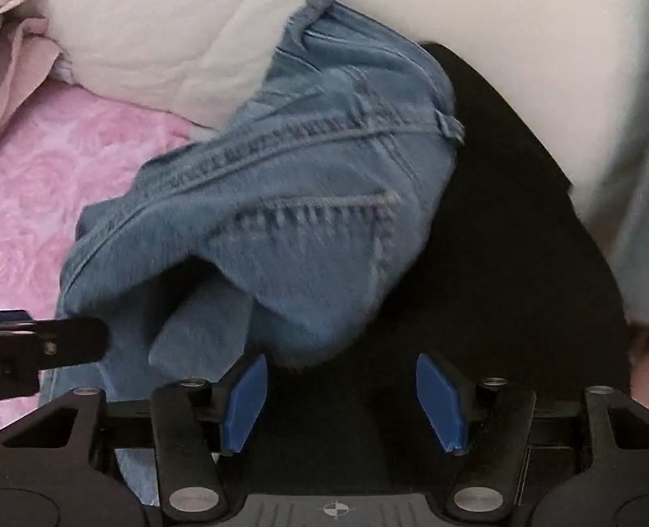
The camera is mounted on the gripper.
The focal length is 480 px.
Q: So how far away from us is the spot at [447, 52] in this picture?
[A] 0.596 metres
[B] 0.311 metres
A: [B] 0.311 metres
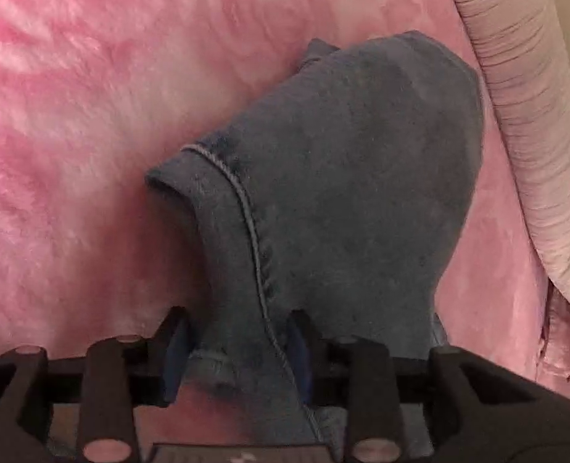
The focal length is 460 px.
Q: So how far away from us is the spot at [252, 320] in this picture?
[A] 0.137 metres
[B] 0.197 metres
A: [A] 0.137 metres
